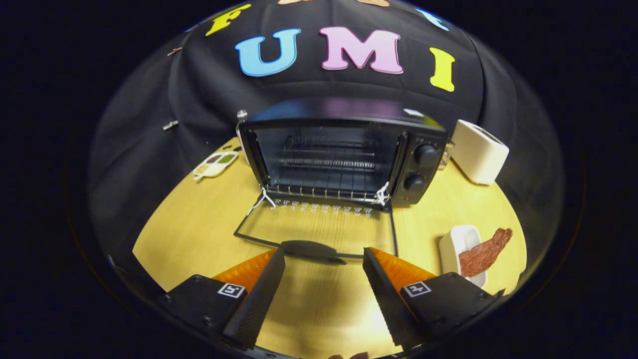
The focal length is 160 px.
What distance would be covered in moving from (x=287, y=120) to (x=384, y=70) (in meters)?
0.607

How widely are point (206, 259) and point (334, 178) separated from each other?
34.9cm

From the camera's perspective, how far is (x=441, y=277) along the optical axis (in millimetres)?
63

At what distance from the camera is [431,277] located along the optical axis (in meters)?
0.073

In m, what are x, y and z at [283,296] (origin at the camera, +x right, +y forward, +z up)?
(-0.061, 0.187, -0.191)

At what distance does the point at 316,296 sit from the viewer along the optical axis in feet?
0.612

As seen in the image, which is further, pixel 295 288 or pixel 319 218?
pixel 319 218

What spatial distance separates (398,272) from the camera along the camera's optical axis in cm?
8.9

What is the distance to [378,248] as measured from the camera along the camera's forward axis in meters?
0.243

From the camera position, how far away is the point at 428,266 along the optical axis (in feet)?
0.659

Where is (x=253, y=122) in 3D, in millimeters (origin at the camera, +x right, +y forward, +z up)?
(-115, 232, 119)

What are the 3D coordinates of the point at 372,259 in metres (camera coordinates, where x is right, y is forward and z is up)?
(0.040, 0.119, -0.069)

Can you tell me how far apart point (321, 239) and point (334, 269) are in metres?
0.066

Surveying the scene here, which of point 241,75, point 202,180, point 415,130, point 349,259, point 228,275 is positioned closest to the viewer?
point 228,275

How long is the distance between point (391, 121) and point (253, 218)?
1.055 feet

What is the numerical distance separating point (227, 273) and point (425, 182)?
12.35 inches

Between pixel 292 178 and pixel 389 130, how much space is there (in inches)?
9.83

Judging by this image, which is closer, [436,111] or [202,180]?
[202,180]

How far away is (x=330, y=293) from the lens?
0.191 m

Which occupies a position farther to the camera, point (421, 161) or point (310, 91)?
point (310, 91)

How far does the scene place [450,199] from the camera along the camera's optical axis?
1.031 feet

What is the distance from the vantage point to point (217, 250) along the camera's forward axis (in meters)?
0.252

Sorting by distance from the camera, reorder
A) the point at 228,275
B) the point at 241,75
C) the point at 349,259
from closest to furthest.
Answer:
the point at 228,275 < the point at 349,259 < the point at 241,75
